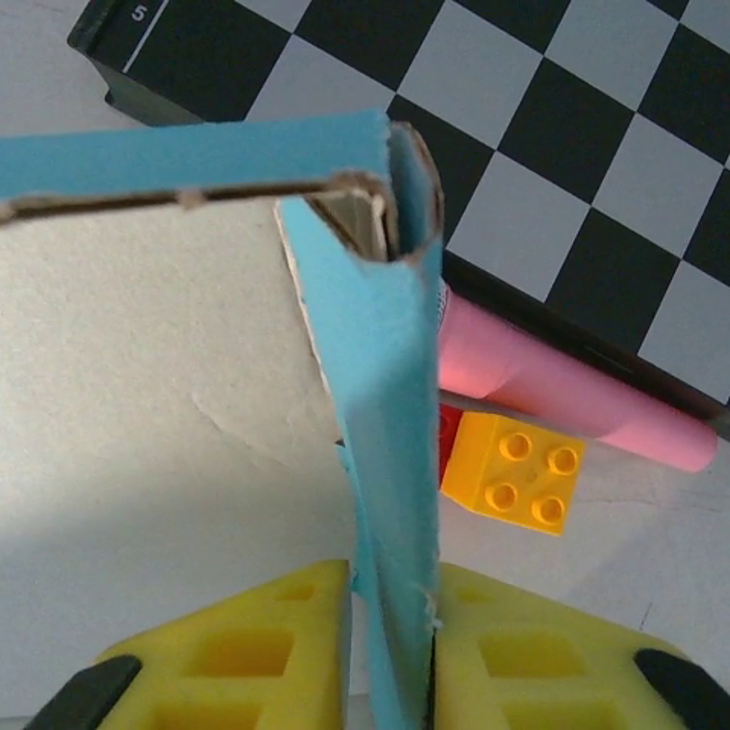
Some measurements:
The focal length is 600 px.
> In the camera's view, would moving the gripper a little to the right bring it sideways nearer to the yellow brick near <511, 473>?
yes
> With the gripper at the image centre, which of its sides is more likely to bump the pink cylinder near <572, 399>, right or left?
right
